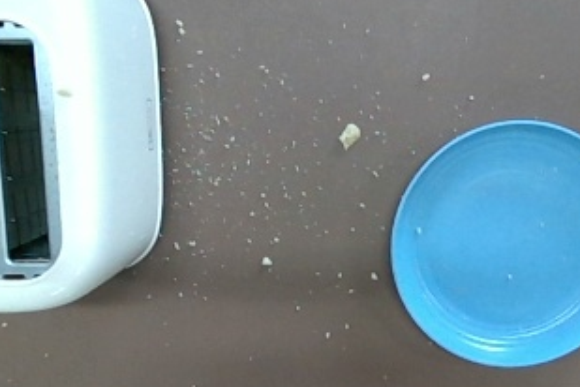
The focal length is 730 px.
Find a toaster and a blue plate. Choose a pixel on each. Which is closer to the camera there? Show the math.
Toaster: pixel (47, 34), depth ≈ 40.9 cm
Blue plate: pixel (515, 232), depth ≈ 58.9 cm
Comparison: 40.9 < 58.9
Closer to the camera: toaster
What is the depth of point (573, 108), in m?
0.58
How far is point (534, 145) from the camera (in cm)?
57.0
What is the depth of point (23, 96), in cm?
43.7
